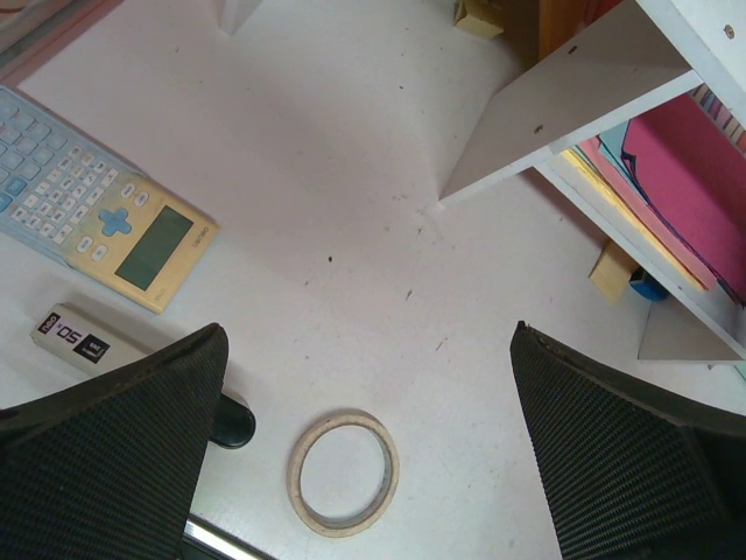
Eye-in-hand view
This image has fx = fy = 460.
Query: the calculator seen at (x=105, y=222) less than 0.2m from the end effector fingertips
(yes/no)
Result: no
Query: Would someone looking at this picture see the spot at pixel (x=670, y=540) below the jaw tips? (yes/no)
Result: yes
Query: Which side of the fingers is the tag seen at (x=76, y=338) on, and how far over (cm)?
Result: left: 17.6cm
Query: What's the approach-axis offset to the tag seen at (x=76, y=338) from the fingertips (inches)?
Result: 2.6in
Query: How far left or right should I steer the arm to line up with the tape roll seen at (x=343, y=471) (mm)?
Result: left: 22mm
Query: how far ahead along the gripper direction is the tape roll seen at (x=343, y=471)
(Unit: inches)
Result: 1.4in
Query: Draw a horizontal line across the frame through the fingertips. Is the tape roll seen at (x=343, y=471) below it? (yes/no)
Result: yes
